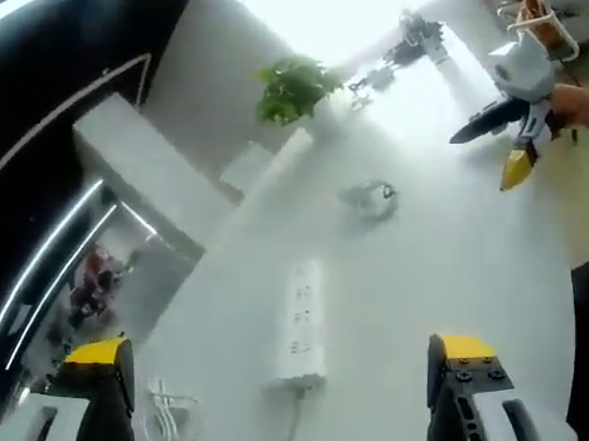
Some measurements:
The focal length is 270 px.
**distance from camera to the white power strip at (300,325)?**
~32.0cm

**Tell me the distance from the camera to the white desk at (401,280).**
~29.4cm

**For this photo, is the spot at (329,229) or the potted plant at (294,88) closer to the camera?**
The spot at (329,229)

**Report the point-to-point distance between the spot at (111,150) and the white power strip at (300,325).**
~310.9cm

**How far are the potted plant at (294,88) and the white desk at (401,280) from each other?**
~74.4cm

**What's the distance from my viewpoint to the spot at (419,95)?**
~60.7cm

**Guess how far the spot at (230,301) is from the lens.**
~56.6cm

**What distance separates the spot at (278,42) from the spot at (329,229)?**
~174.9cm

